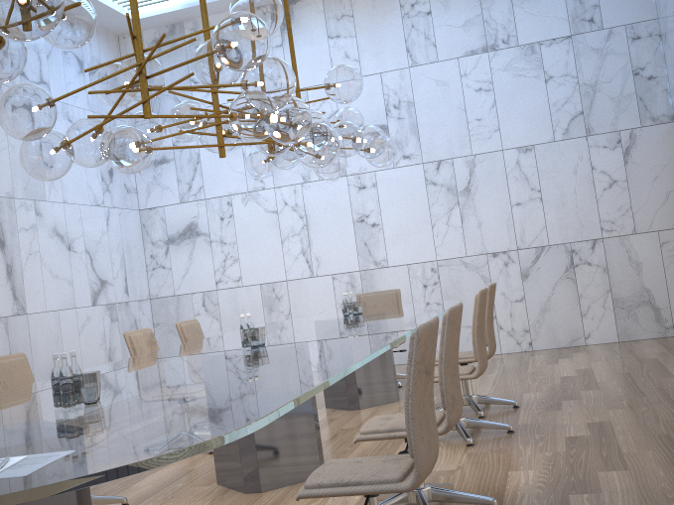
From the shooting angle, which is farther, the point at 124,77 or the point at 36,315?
the point at 36,315

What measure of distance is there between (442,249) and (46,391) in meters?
7.49

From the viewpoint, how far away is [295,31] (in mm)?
11635

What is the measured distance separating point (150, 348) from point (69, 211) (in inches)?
152

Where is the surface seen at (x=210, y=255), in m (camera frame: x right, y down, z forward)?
(-1.72, 0.04, 11.92)

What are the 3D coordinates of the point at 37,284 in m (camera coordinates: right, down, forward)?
(-3.28, 0.35, 9.47)

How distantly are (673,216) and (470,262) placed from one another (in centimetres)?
242

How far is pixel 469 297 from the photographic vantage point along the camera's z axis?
11.1m

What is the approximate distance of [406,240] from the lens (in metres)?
11.3

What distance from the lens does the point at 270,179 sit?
11.7m

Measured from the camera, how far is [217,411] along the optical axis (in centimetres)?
275

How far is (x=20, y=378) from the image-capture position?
5.34m

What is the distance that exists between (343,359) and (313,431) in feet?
5.39

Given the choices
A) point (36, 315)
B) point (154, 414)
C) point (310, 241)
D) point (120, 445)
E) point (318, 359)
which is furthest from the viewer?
point (310, 241)

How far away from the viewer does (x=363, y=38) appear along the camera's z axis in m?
11.4

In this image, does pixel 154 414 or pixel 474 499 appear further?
pixel 474 499

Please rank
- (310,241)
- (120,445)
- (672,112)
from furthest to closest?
(310,241)
(672,112)
(120,445)

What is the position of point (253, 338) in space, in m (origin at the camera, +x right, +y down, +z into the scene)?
(-0.52, 0.54, 5.48)

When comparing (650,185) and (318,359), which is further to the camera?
(650,185)

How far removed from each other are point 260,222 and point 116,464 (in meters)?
9.77

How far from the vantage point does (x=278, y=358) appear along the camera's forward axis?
444cm

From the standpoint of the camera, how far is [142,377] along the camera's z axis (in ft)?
14.3

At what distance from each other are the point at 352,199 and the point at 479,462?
6.47 meters
